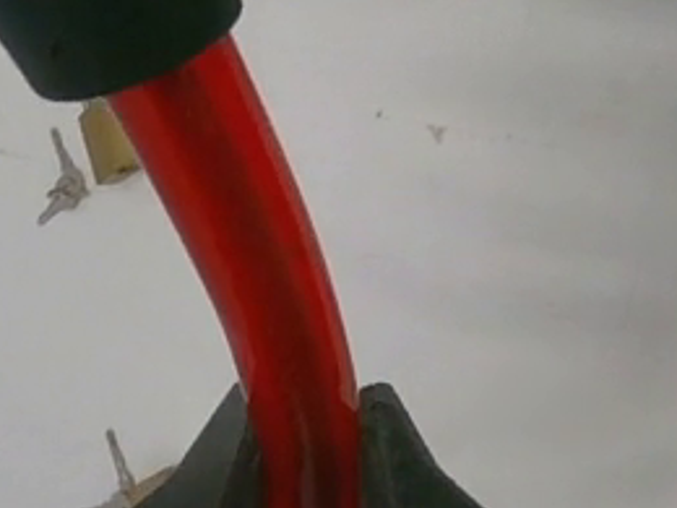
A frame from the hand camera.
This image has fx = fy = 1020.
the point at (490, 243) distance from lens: 12.9 inches.
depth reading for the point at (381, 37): 13.5 inches.
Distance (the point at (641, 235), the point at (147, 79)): 9.1 inches.
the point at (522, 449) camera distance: 12.9 inches.
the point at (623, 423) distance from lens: 12.1 inches.
